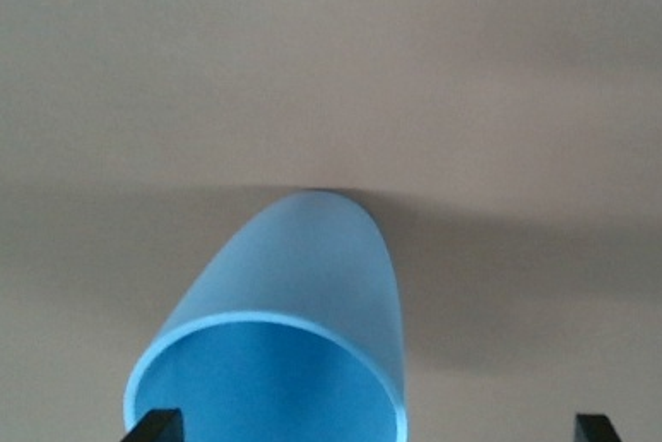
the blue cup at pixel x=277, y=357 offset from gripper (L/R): 4.7 centimeters to the left.
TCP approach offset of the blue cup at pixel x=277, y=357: 9.2 centimeters.
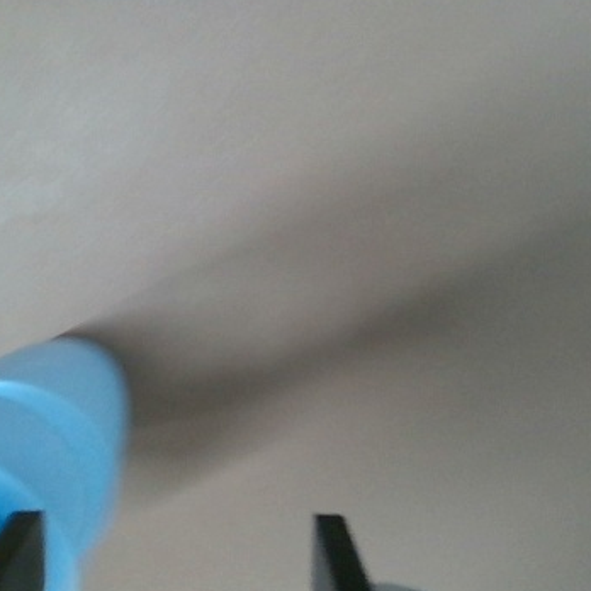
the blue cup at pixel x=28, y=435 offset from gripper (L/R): 4.7 centimeters to the left.
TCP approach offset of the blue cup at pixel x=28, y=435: 3.1 centimeters.
